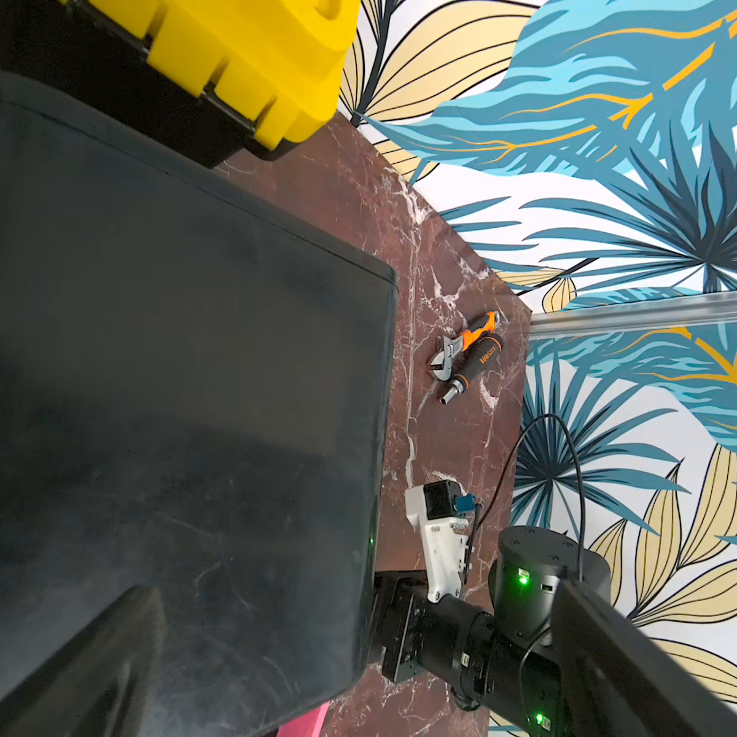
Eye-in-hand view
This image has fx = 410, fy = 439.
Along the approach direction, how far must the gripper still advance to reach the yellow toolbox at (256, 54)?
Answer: 169 millimeters
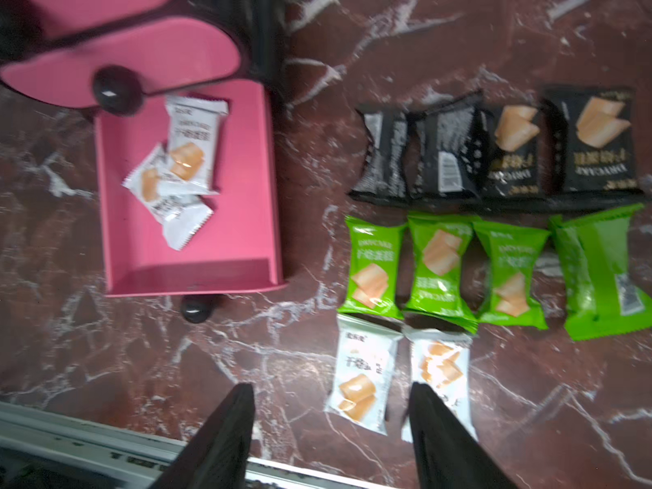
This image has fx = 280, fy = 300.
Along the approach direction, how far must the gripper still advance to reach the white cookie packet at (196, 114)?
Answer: 207 millimeters
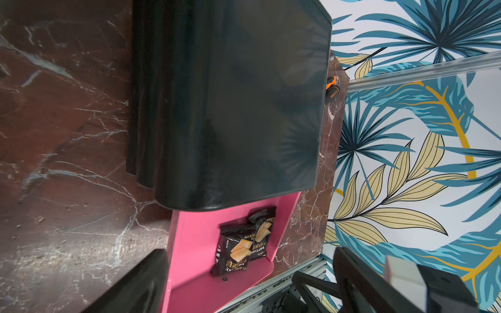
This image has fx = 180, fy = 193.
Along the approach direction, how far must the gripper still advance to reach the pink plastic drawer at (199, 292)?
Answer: 58 millimeters
